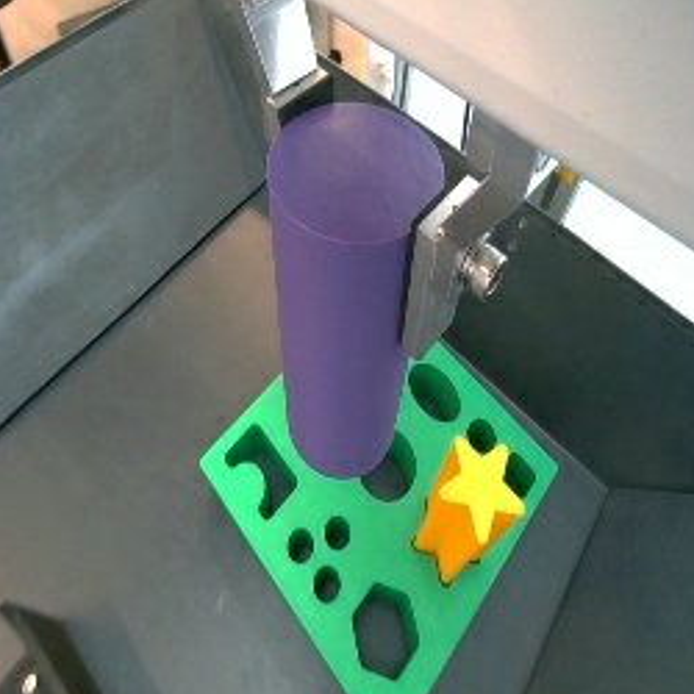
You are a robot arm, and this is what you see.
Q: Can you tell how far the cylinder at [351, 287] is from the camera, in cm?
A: Roughly 12.1cm from the viewpoint.
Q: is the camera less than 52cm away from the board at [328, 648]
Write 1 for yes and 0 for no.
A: 1
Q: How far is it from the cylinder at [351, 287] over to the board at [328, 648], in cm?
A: Estimated: 27.6cm.
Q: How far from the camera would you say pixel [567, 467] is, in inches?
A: Depth: 17.5in.
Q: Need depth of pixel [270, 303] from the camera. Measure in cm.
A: Close to 51.3cm.
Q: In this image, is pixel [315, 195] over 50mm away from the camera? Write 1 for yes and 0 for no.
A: 1
